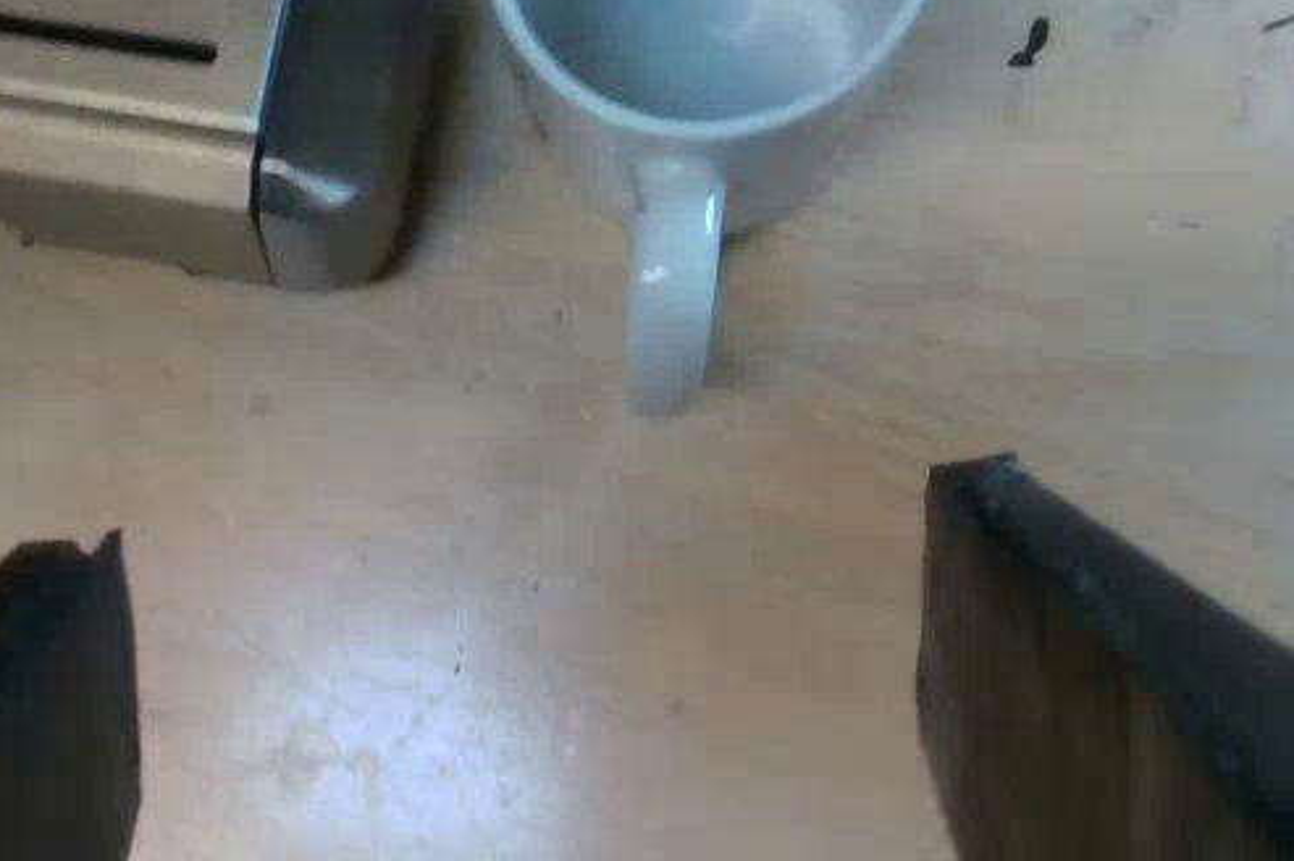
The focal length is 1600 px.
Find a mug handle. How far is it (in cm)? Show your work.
Location: (678, 219)
Opposite edges: (632, 283), (718, 289)
Size in the image = √((718 - 632)² + (289 - 283)²) = 86 px
True size ≈ 1.6 cm
Distance from the camera = focal length · true size / size in the image = 1600 · 1.6 / 86 = 29.8 cm
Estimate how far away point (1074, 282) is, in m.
0.36
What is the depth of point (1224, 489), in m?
0.35
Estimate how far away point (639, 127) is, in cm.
27.8
